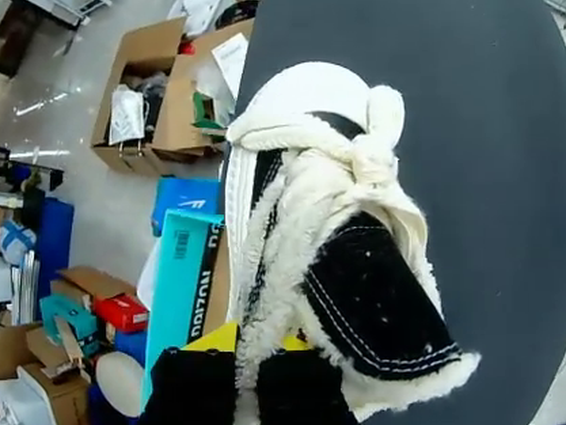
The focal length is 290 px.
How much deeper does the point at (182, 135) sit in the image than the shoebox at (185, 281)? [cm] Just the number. 61.4
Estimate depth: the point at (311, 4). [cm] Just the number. 45.6
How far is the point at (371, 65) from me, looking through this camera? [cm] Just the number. 41.8
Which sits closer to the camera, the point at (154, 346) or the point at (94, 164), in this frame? point at (154, 346)
